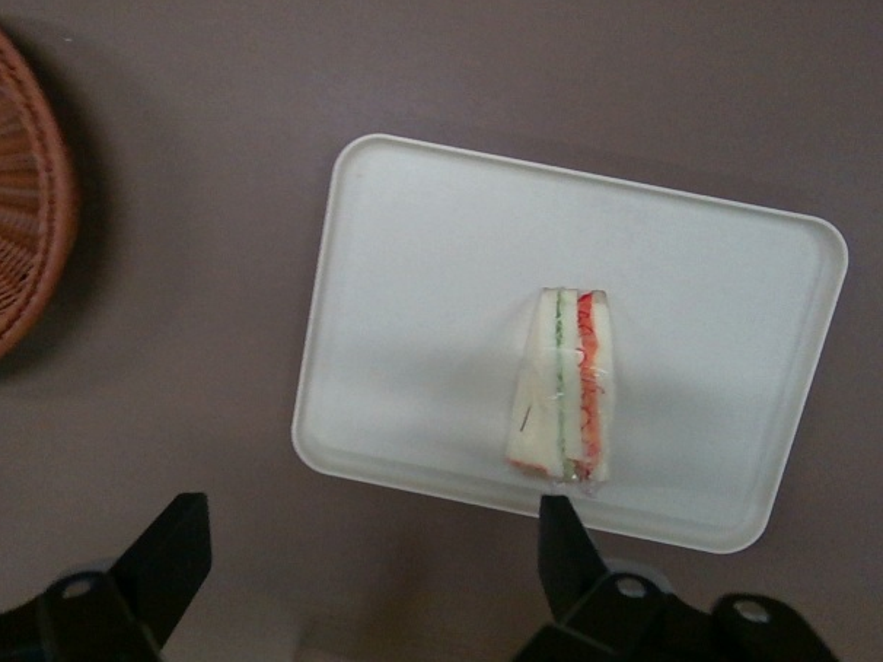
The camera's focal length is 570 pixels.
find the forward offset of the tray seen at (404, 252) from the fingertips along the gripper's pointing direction approximately 27.3 centimeters
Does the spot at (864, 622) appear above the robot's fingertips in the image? no
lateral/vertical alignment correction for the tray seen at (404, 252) right 0.1 centimeters, then up 5.8 centimeters
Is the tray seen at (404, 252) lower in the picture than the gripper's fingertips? no
